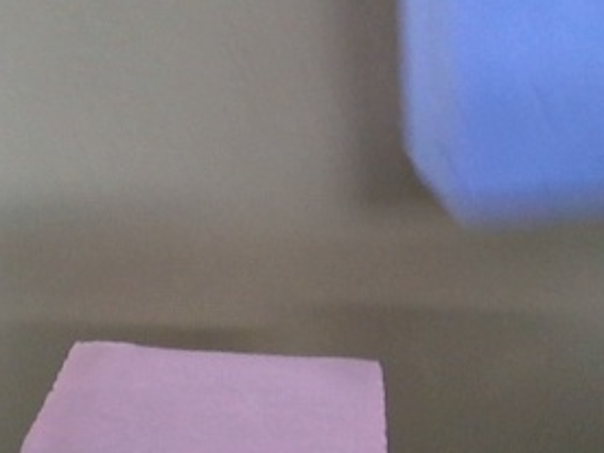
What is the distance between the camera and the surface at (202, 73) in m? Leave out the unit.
0.239
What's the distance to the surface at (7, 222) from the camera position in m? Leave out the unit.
0.251
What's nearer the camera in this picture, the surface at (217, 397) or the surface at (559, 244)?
surface at (217, 397)
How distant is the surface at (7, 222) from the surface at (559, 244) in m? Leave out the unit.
0.165
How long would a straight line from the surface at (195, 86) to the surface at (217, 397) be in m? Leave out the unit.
0.109
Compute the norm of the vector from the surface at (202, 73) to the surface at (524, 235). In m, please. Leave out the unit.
0.106
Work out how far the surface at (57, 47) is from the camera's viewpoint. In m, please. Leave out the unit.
0.236
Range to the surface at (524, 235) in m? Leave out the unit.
0.256
